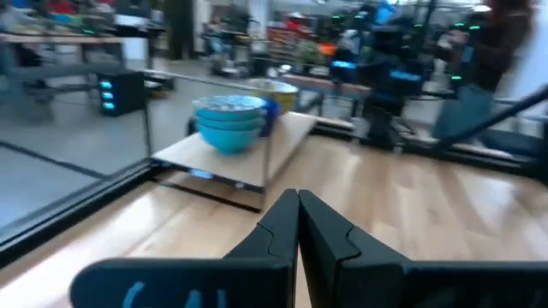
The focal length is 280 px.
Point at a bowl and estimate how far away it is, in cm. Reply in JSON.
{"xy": [231, 141], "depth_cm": 45.3}
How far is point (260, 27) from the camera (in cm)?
392.7
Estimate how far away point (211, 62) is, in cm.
424.2
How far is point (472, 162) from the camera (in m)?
0.677
